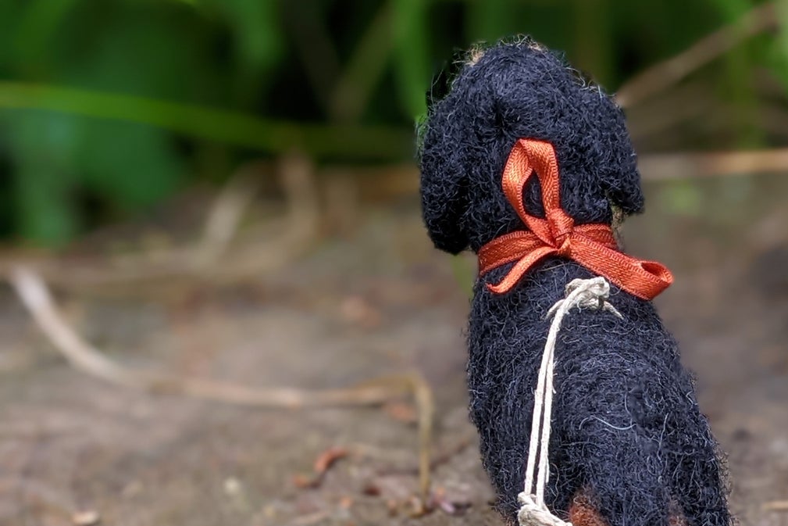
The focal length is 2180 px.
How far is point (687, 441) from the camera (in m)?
0.253
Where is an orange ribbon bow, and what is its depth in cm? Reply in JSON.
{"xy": [560, 232], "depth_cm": 27.0}
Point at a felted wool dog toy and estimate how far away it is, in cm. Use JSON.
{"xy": [582, 427], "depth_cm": 24.7}
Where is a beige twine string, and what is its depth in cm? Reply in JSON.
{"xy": [554, 524], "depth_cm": 24.1}
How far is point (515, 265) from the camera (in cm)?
26.9
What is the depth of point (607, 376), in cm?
25.1
